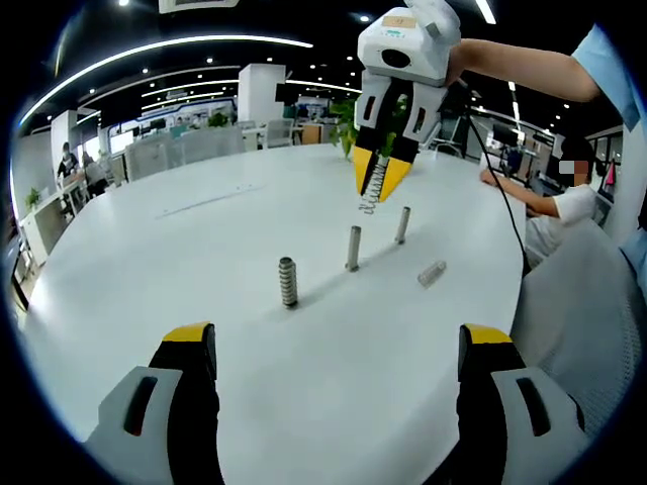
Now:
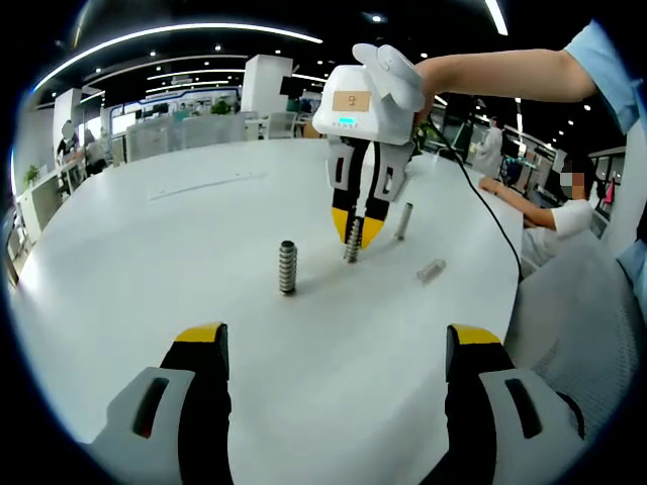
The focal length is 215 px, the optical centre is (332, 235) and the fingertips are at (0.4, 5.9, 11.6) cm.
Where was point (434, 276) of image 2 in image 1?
[435, 278]
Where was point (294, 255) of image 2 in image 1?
[293, 270]
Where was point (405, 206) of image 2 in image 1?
[403, 210]
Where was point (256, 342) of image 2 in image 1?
[261, 354]
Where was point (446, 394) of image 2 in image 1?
[458, 393]
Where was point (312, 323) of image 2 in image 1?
[315, 334]
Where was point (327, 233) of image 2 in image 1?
[327, 243]
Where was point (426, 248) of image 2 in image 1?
[426, 250]
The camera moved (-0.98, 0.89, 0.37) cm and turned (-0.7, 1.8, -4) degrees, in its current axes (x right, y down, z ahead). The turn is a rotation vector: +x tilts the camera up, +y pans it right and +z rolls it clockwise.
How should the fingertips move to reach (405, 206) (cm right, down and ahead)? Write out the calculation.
Match in image 1: (403, 210)
Lens distortion: small
Corrected for the turn = (403, 210) rotated by (0.7, -1.8, 4) degrees = (397, 212)
Shift in x = 397 - 405 = -8 px, too small to triangulate
Estimated depth: about 29.6 cm
Right of the camera: about 10.6 cm
Down from the camera: about -4.2 cm
Offset = (right, down, depth) - fingertips = (10.6, -4.2, 29.6) - (0.4, 5.9, 11.6) = (10.2, -10.1, 18.0) cm
If I closed now, would that point be between the fingertips? no
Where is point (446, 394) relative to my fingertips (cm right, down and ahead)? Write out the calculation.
Match in image 1: (458, 393)
Lens distortion: too large to triangulate
Estimated depth: about 12.1 cm
Right of the camera: about 9.3 cm
Down from the camera: about 13.1 cm
Offset = (right, down, depth) - fingertips = (9.3, 13.1, 12.1) - (0.4, 5.9, 11.6) = (8.9, 7.2, 0.5) cm
If I closed now, would that point be between the fingertips? no
